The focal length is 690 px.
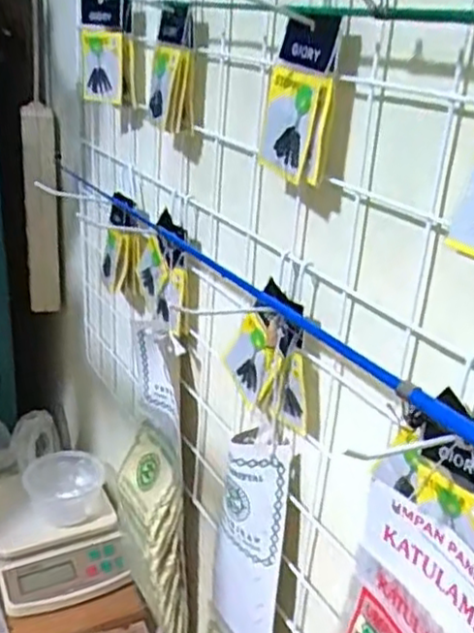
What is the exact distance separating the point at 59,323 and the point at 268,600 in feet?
1.825

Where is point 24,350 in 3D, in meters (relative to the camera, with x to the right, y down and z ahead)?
(-0.310, 0.050, 1.021)

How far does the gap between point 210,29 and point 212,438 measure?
34.5 centimetres

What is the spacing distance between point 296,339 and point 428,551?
0.153 meters

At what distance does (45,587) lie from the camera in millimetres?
786

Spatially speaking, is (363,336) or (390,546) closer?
(390,546)

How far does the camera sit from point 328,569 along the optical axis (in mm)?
502

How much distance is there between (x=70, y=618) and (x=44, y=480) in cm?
18.3

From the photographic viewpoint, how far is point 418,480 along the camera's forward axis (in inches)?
14.24

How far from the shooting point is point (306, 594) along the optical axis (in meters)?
0.528

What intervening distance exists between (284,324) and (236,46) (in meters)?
0.197

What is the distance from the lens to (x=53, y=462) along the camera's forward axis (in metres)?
0.889

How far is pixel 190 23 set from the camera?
1.605ft

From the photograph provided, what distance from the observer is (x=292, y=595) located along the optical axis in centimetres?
53.0

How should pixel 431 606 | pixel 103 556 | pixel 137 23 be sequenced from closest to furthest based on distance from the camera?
pixel 431 606 → pixel 137 23 → pixel 103 556

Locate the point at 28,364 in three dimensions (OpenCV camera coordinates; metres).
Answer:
(-0.308, 0.072, 1.030)

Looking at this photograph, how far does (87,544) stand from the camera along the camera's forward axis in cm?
84.5

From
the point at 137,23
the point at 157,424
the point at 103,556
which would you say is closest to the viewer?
the point at 137,23

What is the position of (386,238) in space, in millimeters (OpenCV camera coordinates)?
(86, -44, 395)

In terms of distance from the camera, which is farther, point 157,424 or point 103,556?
point 103,556

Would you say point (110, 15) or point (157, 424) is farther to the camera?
point (157, 424)

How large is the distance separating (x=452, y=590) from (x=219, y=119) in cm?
35.5

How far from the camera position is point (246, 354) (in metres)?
0.503
